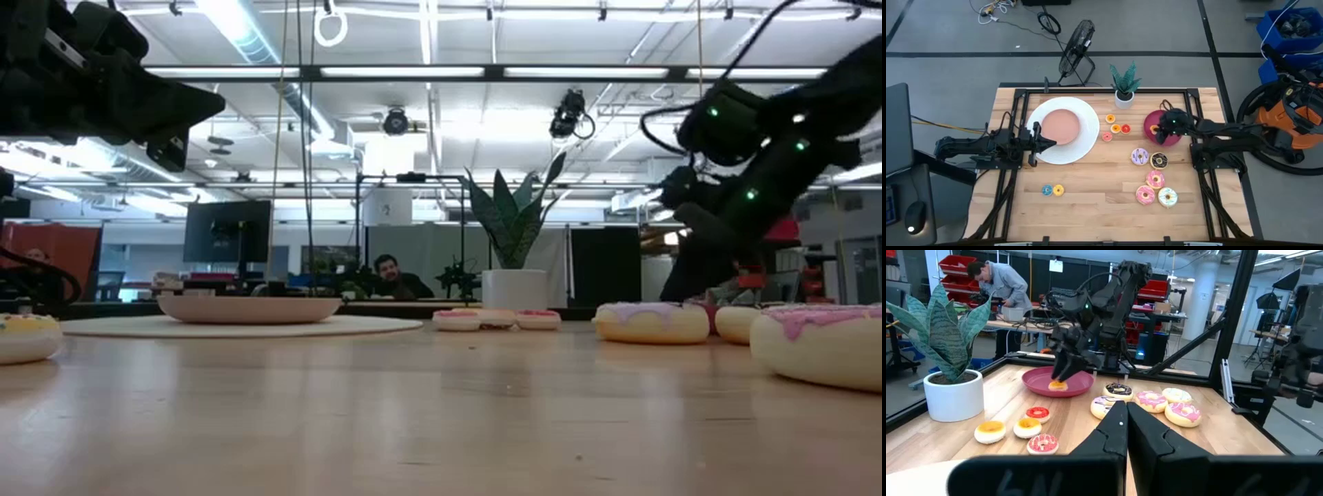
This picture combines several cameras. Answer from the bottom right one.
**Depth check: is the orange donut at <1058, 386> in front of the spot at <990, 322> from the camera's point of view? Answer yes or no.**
Yes

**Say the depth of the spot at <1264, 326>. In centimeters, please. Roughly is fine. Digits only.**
403

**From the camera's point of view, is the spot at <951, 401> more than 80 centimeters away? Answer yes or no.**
No

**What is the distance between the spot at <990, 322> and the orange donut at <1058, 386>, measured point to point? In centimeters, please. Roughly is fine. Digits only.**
171

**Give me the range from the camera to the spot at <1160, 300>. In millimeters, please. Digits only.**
3386

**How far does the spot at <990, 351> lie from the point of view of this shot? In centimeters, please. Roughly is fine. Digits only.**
334

